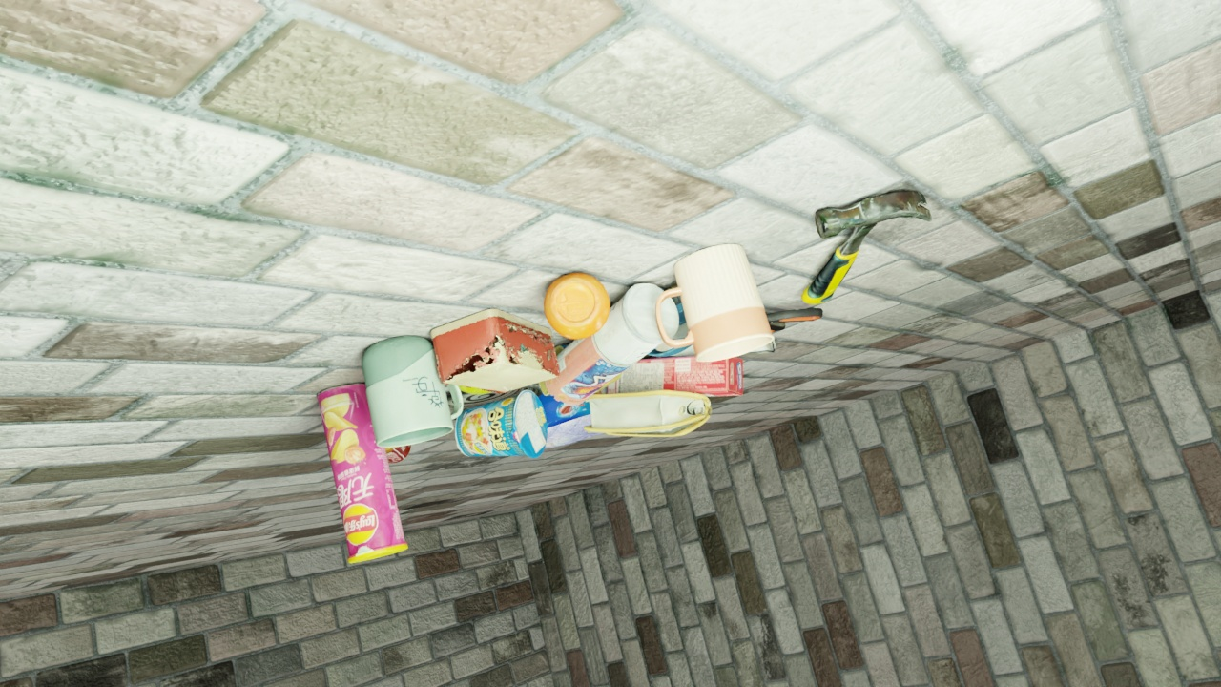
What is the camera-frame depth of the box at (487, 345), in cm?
99.7
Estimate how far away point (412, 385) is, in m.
0.921
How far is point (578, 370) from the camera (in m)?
1.163
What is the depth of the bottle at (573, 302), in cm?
92.6
